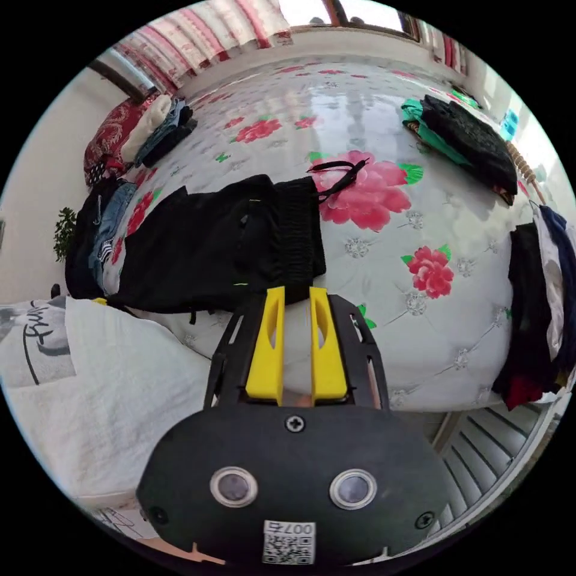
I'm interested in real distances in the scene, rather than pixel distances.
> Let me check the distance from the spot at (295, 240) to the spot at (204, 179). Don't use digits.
thirty-three centimetres
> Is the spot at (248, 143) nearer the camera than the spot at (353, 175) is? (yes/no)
no
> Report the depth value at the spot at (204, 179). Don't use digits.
thirty-four centimetres
